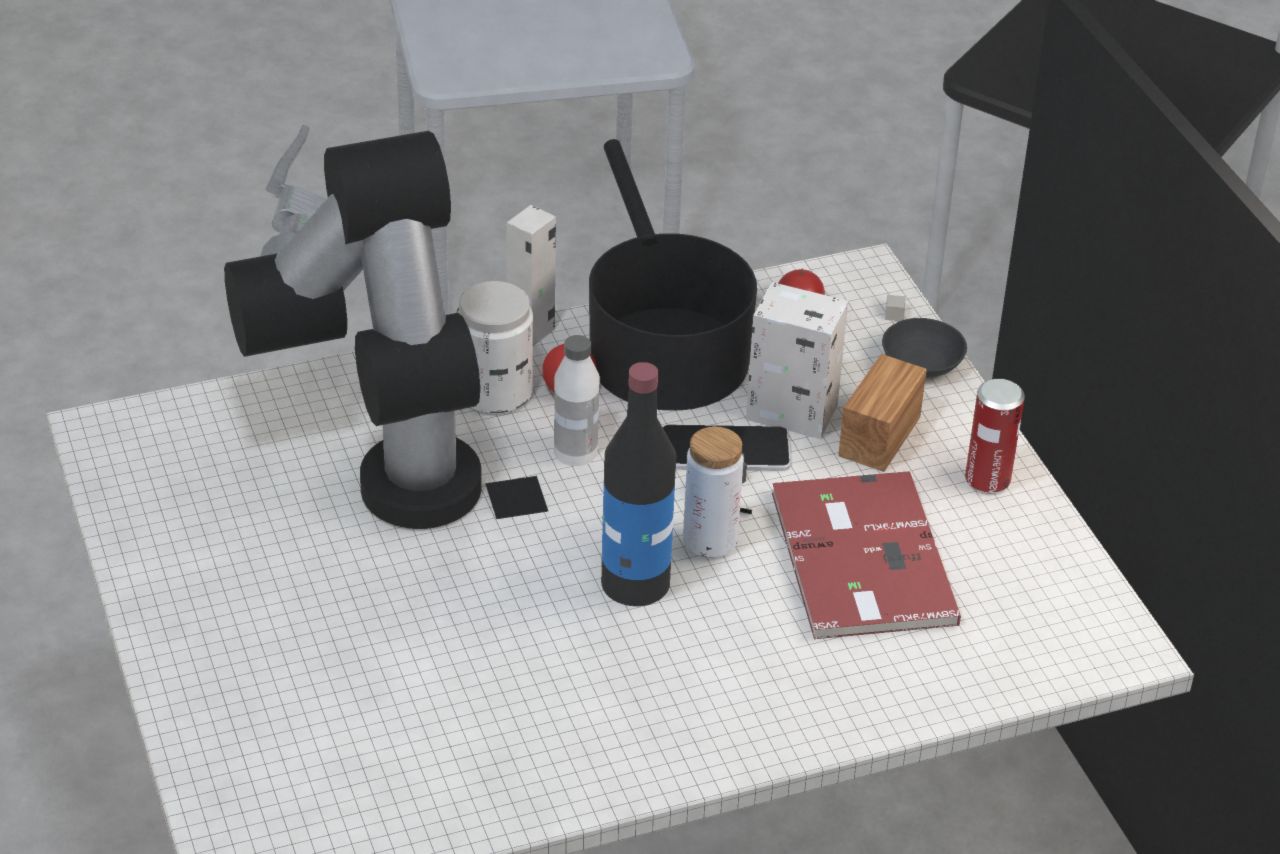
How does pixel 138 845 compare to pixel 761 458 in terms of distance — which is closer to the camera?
pixel 761 458

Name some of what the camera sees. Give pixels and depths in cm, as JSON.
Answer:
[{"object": "tile", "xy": [516, 497], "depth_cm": 300.2}, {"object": "book", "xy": [864, 555], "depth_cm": 292.6}]

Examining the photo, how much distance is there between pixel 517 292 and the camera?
306.8 cm

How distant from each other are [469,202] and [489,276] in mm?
213

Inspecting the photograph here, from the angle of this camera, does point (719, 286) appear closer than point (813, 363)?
No

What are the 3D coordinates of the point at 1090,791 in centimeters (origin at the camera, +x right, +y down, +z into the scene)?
(61.3, 49.6, 359.0)

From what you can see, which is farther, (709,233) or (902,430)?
(709,233)

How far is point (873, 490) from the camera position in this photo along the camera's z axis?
300.8 centimetres

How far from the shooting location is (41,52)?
16.053 ft

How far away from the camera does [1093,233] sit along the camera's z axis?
3.258 metres

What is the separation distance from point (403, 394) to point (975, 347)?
1677 millimetres

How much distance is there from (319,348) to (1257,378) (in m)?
1.784

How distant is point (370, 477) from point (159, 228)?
5.428 ft

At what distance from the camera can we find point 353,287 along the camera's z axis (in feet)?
14.387

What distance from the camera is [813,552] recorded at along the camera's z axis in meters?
2.927

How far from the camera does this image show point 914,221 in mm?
4570

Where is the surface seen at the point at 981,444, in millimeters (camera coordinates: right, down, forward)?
(386, 20, 2987)

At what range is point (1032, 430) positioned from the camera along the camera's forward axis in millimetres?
3548
